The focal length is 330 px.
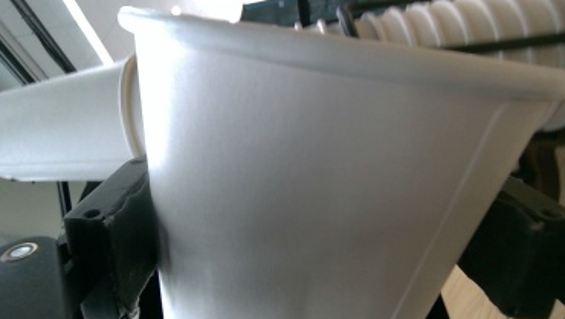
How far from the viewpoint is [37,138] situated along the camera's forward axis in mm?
192

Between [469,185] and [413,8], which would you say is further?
[413,8]

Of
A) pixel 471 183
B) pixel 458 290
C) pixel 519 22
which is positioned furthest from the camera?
pixel 458 290

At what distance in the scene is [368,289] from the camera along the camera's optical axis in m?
0.063

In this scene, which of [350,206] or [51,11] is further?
[51,11]

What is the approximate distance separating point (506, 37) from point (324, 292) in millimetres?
162

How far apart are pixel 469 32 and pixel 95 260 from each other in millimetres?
183

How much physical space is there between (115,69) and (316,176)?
0.181 meters

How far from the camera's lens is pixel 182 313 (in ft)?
0.246

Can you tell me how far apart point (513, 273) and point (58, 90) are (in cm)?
23.1

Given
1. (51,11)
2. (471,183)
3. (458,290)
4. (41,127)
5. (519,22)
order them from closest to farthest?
(471,183), (519,22), (41,127), (458,290), (51,11)

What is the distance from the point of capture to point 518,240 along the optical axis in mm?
67

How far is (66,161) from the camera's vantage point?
197 mm

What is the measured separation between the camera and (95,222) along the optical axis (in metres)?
0.061

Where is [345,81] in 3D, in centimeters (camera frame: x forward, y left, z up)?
(4.4, -0.8, 1.0)

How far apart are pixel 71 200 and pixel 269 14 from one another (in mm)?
1422

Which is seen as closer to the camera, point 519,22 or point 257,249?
point 257,249

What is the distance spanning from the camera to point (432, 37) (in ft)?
0.547

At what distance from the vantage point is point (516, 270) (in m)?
0.068

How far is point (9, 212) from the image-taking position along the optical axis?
88.27 inches

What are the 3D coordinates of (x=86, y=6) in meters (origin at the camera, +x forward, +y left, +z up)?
(2.432, 1.491, 1.161)

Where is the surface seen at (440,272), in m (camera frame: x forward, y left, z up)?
(0.066, -0.031, -0.022)

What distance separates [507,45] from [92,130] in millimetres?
219
